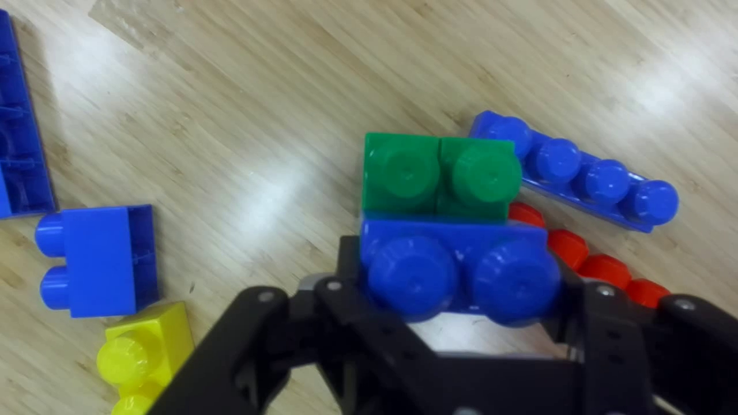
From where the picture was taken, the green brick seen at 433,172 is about 0.16 meters away.
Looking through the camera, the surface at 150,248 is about 0.27 meters away.
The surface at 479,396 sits 0.08 meters from the camera.
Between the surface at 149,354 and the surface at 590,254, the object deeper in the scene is the surface at 590,254.
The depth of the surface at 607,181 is 0.25 meters.
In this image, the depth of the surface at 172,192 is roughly 0.27 meters.
